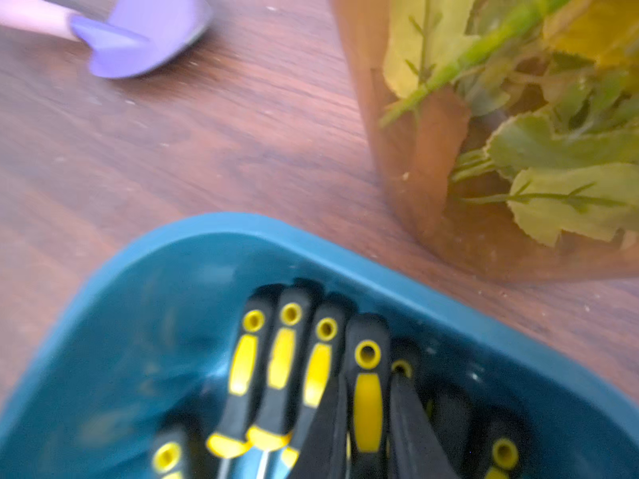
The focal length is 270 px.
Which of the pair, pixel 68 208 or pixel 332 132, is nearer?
pixel 332 132

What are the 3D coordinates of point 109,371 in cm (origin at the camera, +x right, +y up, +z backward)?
(-7.0, -4.2, -10.1)

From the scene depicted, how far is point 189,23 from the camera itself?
203 millimetres

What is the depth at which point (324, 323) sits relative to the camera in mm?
111

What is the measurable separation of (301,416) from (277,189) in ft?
0.361

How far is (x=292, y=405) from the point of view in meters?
0.109

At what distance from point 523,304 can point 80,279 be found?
0.807ft

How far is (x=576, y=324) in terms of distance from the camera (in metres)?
0.106

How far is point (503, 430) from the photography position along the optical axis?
3.39 inches

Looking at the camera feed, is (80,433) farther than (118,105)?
No

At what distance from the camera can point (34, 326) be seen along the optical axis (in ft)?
0.590

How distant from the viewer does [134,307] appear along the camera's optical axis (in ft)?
0.318

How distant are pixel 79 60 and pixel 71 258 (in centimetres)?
15.6

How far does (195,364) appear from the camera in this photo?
0.127m

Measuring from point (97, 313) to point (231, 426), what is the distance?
0.199 feet

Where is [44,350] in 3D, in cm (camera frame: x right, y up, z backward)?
(-7.8, -3.0, -8.8)

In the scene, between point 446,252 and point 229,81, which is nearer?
point 446,252

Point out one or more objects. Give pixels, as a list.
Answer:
- vase (417, 137)
